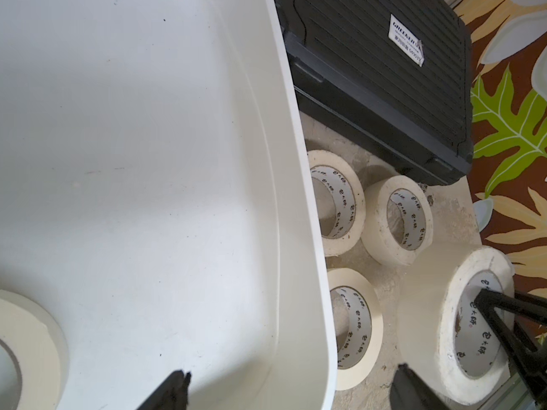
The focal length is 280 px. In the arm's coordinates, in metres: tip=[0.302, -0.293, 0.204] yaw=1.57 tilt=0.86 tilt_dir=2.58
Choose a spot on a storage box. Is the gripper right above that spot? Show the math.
Storage box: pixel (70, 110)
Where the gripper would land: (185, 331)
Offset right in the image ~ -0.104 m
Offset up in the image ~ 0.170 m
Image right, in the arm's axes = (cos(yaw), sin(yaw)) = (cos(1.57), sin(1.57)) = (0.001, 1.000)
Image up, in the arm's axes = (-sin(yaw), cos(yaw)) = (-1.000, 0.001)
Move = offset right * image right + offset up * image up = -0.104 * (0.001, 1.000) + 0.170 * (-1.000, 0.001) = (-0.170, -0.104) m
New position = tip + move = (0.302, -0.293) + (-0.170, -0.104) = (0.132, -0.397) m
Length of the move = sqrt((-0.170)**2 + (-0.104)**2) = 0.199 m
Lined up (within 0.02 m)? 0.199 >= 0.02, so no
